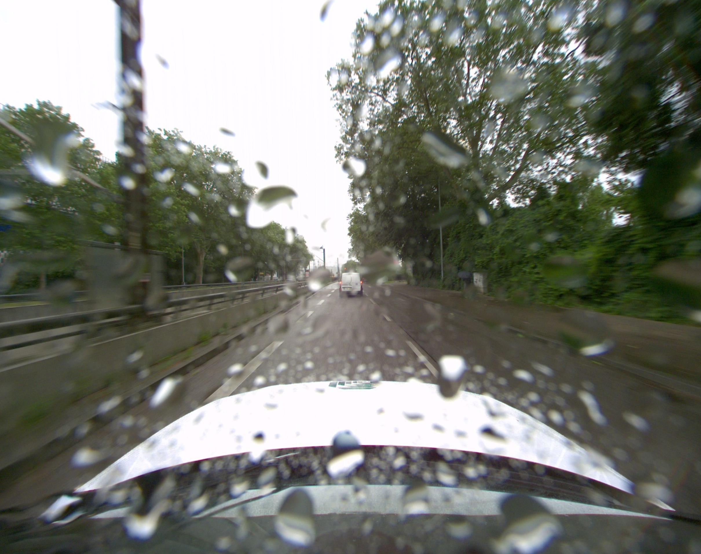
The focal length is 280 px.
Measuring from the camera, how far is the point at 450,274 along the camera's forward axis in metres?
24.0

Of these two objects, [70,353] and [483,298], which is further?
[483,298]

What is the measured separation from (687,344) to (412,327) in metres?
5.46

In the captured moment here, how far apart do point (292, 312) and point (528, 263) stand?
11.6 metres

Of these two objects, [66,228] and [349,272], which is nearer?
[349,272]

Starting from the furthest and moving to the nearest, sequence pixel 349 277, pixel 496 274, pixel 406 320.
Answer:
pixel 349 277, pixel 496 274, pixel 406 320

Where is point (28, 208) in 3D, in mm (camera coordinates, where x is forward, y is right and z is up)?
(20065, -23344, 4901)

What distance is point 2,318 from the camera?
8.89 metres

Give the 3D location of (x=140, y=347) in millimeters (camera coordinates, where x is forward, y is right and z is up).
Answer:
(4147, -3113, -1031)

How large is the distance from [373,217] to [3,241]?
108 ft

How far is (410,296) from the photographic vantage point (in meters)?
20.4

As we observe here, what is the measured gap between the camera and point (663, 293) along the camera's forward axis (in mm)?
8236

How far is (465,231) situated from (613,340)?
1590cm

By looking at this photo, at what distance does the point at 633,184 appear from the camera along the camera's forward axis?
8455 mm

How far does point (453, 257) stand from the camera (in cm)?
2246

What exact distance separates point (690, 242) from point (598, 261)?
2565mm

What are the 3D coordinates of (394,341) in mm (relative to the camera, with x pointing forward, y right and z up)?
(6448, 1000, -1457)

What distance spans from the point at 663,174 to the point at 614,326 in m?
4.55

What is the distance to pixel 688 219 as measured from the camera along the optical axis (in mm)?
7783

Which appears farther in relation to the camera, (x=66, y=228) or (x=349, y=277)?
(x=66, y=228)

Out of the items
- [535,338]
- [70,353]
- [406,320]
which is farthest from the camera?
[70,353]

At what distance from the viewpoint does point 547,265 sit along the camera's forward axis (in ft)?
43.8

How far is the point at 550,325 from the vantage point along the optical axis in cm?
768
